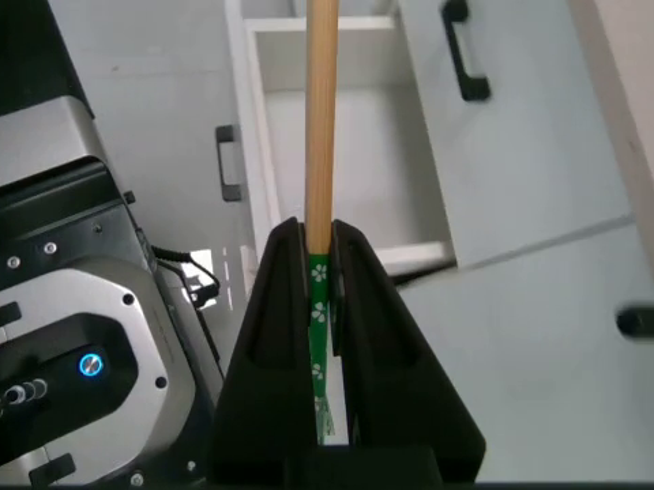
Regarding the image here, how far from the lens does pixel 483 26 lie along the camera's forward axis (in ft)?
1.38

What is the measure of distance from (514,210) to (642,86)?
6.01 inches

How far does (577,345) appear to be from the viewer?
0.35 metres

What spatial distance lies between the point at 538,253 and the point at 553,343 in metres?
0.07

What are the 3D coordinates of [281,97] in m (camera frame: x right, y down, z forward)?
(-0.070, -0.219, 0.652)

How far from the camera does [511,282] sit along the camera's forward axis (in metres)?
0.42

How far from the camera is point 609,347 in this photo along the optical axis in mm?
322

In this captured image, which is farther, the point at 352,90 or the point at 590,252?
the point at 352,90

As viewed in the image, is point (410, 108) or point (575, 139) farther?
point (410, 108)

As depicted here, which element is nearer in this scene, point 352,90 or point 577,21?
point 577,21

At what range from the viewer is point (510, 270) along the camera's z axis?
16.50 inches

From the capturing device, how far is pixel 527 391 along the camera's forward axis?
413 millimetres

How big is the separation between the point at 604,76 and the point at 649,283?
0.431 ft

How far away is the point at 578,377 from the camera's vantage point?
351 millimetres

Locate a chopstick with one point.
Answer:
[320,110]

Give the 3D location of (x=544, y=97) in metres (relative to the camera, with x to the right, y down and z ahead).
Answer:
(0.166, -0.114, 0.357)

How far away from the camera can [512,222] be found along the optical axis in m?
0.41

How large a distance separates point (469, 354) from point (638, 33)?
339 mm
